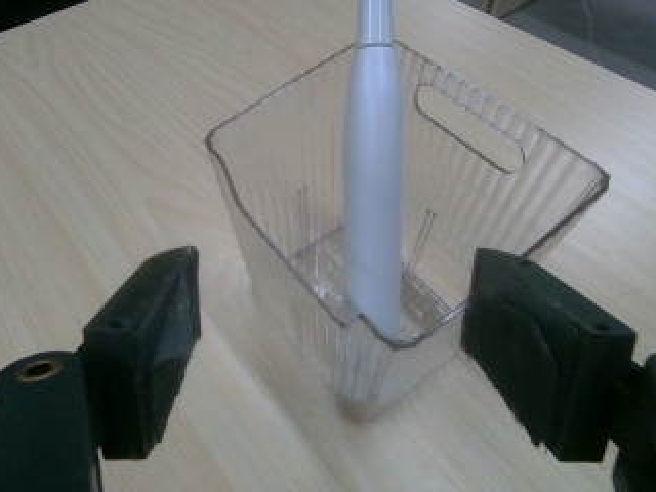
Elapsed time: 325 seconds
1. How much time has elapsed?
325 seconds have elapsed.
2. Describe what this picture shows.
A white rounded handle, like that of an electric toothbrush, stands in a clear plastic container between two dark gripper fingers.
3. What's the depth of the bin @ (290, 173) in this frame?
About 21.0 centimeters
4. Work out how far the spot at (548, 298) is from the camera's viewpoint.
About 7.9 centimeters
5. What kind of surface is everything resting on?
A light wood-grain tabletop
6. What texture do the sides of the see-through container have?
Its sides are ribbed with lengthwise ridges.
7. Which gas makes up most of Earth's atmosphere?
Nitrogen makes up most of Earth's atmosphere.
